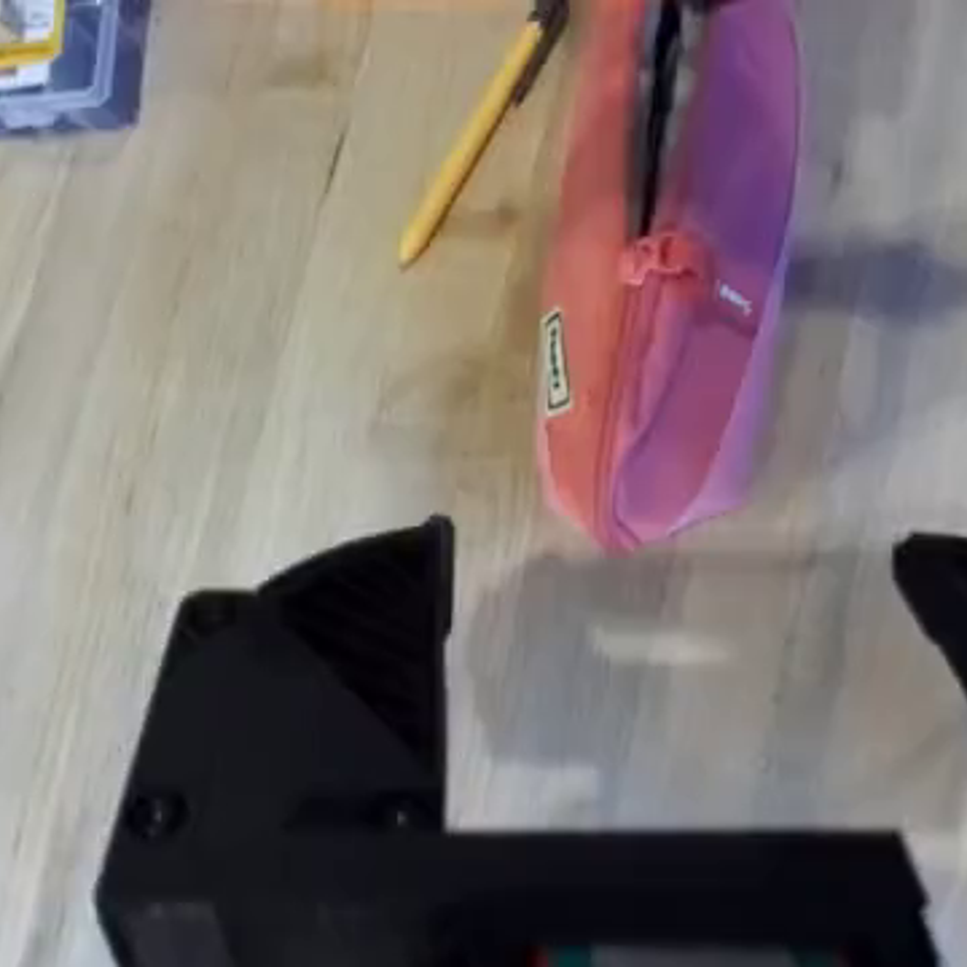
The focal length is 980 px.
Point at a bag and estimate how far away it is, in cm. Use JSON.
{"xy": [667, 269], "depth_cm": 29.7}
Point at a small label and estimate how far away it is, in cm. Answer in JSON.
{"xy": [554, 363], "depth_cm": 35.4}
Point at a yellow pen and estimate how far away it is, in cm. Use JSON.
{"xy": [525, 57], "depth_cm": 41.5}
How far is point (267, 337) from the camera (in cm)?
43.5
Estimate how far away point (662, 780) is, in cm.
36.5
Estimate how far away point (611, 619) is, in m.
0.379
